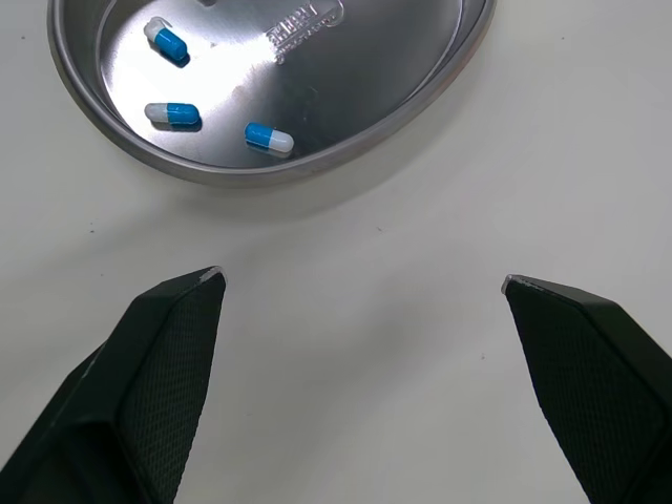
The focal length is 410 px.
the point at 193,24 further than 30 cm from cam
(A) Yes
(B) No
B
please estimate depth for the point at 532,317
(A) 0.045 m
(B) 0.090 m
B
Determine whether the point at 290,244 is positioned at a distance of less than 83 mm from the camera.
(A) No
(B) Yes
A
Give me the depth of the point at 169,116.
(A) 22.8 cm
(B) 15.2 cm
B
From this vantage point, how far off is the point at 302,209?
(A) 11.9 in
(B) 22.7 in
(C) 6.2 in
C
